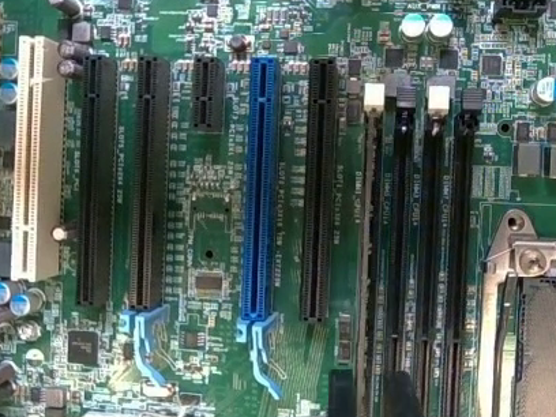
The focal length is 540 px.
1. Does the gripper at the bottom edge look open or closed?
It looks open
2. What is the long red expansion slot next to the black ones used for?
There is no red slot here; the brightly coloured long slot is blue.
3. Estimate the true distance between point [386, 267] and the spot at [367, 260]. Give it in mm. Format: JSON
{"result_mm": 7}
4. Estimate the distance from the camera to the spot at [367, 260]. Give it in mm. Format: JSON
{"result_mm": 185}
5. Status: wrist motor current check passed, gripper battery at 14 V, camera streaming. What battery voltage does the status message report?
14 V
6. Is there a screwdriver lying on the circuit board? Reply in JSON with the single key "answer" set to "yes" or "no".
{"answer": "no"}
